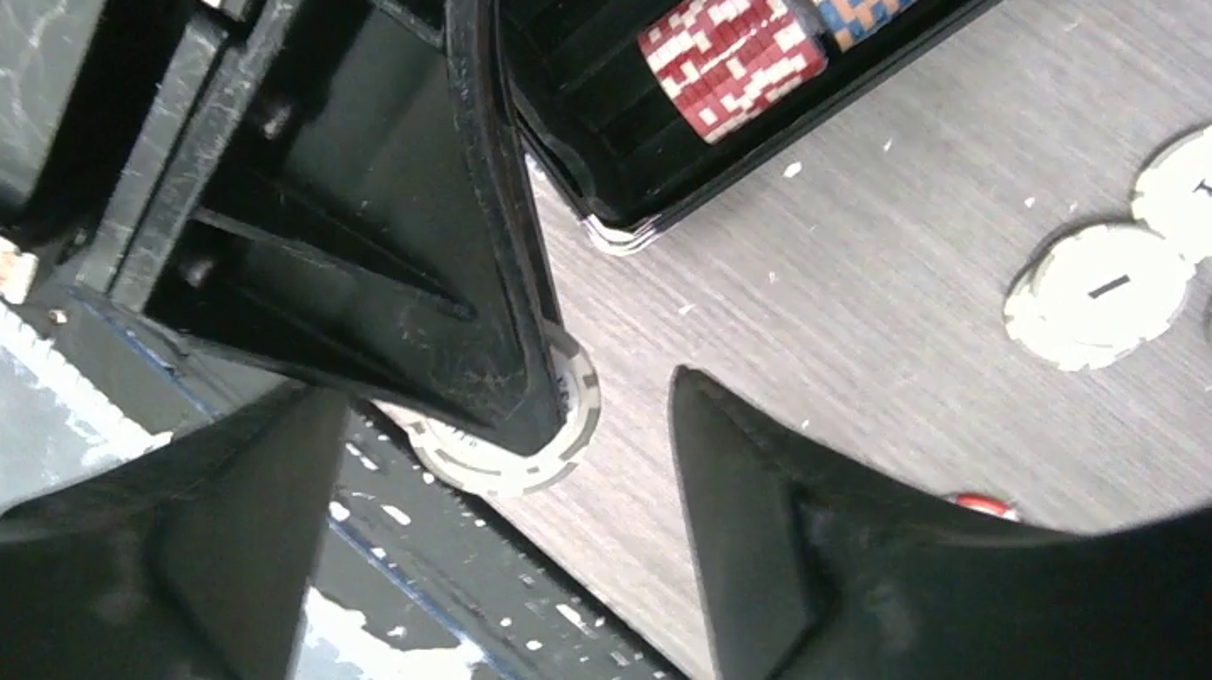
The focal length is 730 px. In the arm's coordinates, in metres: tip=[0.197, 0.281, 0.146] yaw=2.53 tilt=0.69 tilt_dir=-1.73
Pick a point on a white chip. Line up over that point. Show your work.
White chip: at (1184, 183)
Spot straight below the gripper: (503, 376)
Error right in the picture ≈ 0.158 m
Error up in the picture ≈ 0.032 m
Picture right, in the arm's axes = (cos(yaw), sin(yaw)) = (cos(2.53), sin(2.53)) = (-0.819, 0.574)
Picture up, in the arm's axes = (-sin(yaw), cos(yaw)) = (-0.574, -0.819)
Move = error right × picture right + error up × picture up = 0.158 × (-0.819, 0.574) + 0.032 × (-0.574, -0.819) = (-0.148, 0.064) m
New position = tip + move = (0.197, 0.281) + (-0.148, 0.064) = (0.049, 0.345) m
Length of the move = √((-0.148)² + 0.064²) = 0.161 m
Lined up before the move (within 0.02 m)? 0.161 ≥ 0.02, so no
